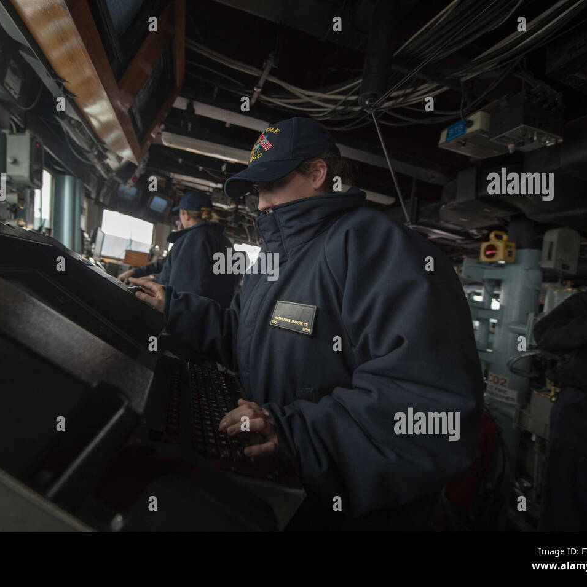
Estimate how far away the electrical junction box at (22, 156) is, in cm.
235.7
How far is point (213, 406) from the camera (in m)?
0.882
